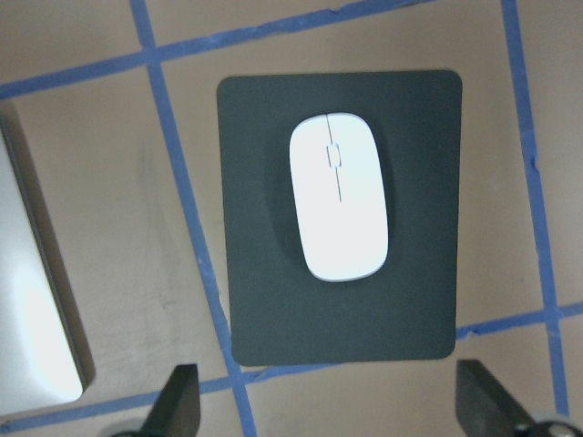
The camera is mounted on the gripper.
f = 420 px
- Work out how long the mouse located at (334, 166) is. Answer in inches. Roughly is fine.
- Roughly 4 in.
